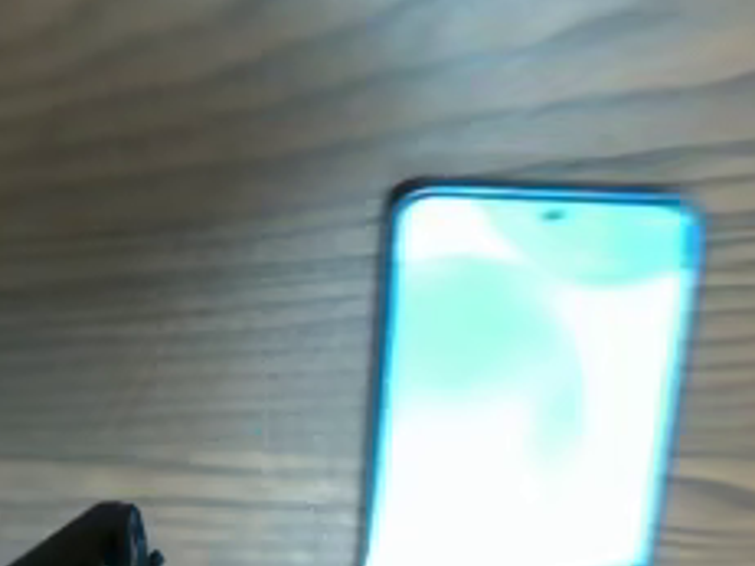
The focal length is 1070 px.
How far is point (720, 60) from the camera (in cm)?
25.3
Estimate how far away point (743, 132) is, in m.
0.260
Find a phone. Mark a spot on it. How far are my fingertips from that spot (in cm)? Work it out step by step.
Where the fingertips would meet: at (462, 565), depth ≈ 9.5 cm
Phone: at (540, 273), depth ≈ 25.0 cm
Ahead = object depth − fingertip depth = 25.0 − 9.5 = 15.5 cm
Right of the fingertips ≈ 1.7 cm
Down from the fingertips ≈ -1.4 cm
Straight-line distance = √(ahead² + right² + down²) = √(15.5² + 1.7² + (-1.4)²) = 15.7 cm
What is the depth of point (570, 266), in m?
0.251
